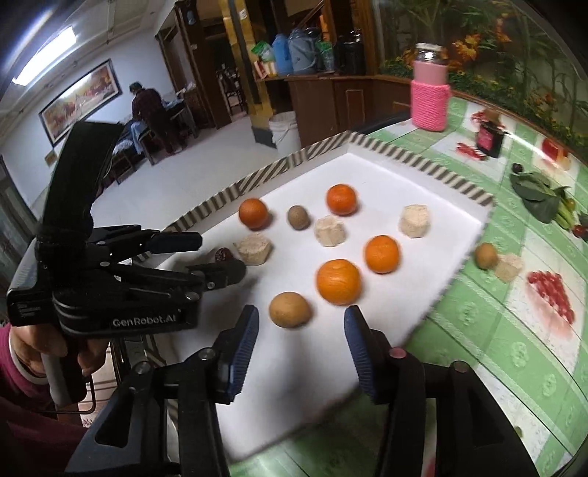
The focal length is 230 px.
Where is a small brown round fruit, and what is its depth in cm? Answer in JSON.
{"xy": [290, 310], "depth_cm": 14.8}
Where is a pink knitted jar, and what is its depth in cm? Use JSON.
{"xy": [429, 100], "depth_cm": 29.8}
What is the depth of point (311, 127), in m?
1.477
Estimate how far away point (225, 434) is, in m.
0.113
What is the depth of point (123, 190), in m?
2.438
